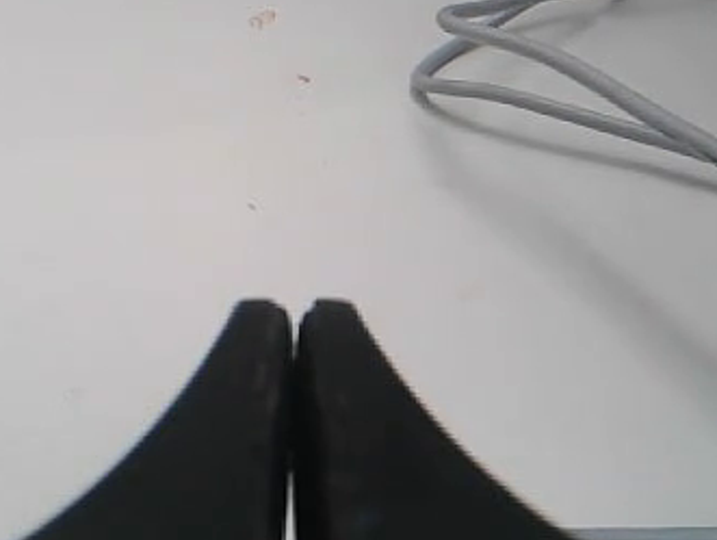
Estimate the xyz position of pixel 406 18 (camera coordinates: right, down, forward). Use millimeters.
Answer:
(25, -130, 547)

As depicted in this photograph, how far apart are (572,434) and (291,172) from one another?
0.562 feet

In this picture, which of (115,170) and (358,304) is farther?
(115,170)

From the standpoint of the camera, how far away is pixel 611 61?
19.78 inches

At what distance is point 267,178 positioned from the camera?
1.484 feet

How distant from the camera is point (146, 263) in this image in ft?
1.368

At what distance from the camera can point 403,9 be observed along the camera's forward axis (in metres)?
0.556

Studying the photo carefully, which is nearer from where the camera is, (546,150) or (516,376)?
(516,376)

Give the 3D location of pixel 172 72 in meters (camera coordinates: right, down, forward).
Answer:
(-0.093, -0.098, 0.524)

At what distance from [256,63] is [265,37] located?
25 millimetres

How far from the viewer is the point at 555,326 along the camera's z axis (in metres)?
0.378

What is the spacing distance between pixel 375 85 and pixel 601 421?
0.214m

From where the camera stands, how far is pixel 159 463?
82 millimetres

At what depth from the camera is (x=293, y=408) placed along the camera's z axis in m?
0.101

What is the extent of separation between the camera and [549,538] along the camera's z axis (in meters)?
0.075

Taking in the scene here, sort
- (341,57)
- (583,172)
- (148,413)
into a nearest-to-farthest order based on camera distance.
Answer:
(148,413) < (583,172) < (341,57)

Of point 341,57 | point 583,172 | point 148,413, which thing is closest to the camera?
point 148,413

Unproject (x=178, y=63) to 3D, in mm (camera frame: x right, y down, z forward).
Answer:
(-91, -104, 531)

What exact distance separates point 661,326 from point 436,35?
21.6 cm

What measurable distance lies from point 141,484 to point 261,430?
13mm

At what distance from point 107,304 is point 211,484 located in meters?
0.332

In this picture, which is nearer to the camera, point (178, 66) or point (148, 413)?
point (148, 413)

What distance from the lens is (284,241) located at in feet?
1.379
